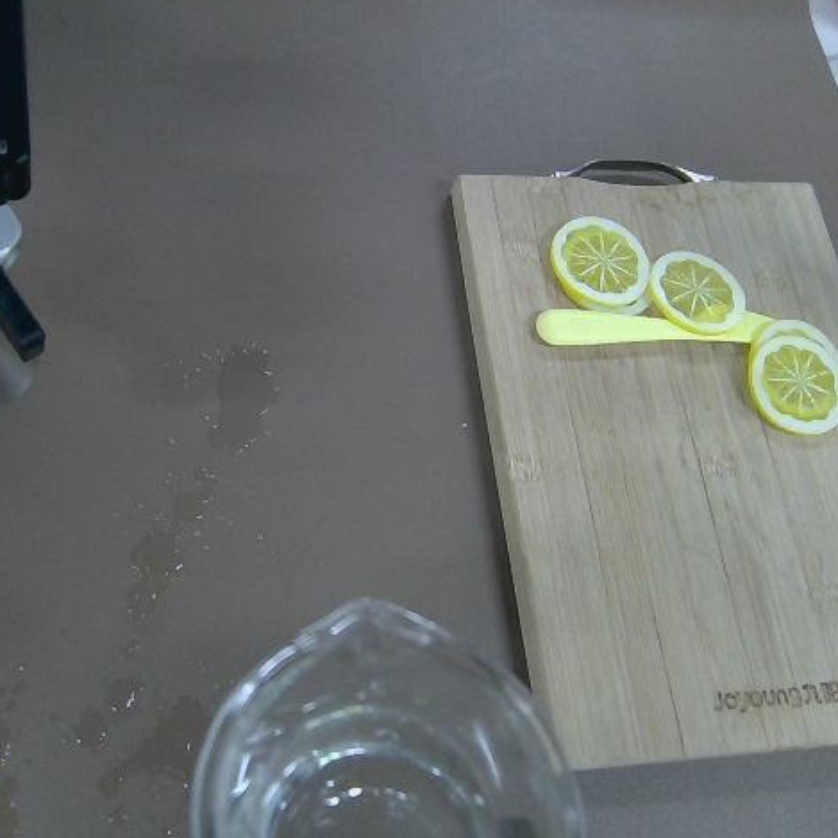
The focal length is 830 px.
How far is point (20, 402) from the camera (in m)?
0.423
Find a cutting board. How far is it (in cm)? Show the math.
Position in the image: (687, 538)
Edges: (651, 187), (707, 754)
Size in the image = sqrt((707 - 651)^2 + (754 - 187)^2) = 570 px
True size: about 32.3 cm
Depth = focal length * true size / size in the image = 830 * 32.3 / 570 = 47.0 cm
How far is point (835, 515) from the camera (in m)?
0.445
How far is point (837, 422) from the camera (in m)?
0.458
